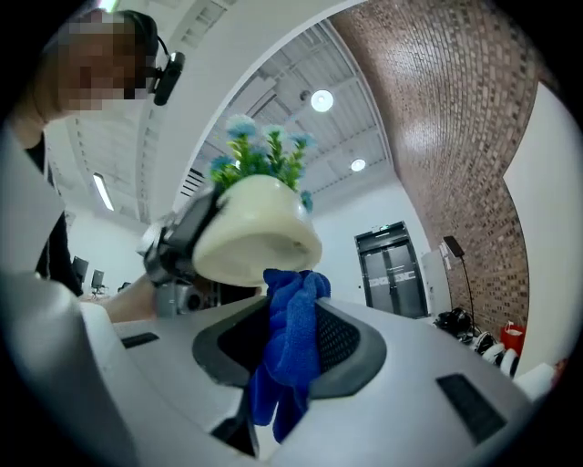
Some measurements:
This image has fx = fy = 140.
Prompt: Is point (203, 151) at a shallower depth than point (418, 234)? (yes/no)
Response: No

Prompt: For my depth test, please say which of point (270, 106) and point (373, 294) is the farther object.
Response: Point (373, 294) is farther.

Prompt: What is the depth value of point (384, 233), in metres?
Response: Approximately 4.34 meters.

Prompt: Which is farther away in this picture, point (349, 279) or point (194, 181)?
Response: Point (349, 279), it's more distant.

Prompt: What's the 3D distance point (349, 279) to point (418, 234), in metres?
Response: Just about 2.82 meters.

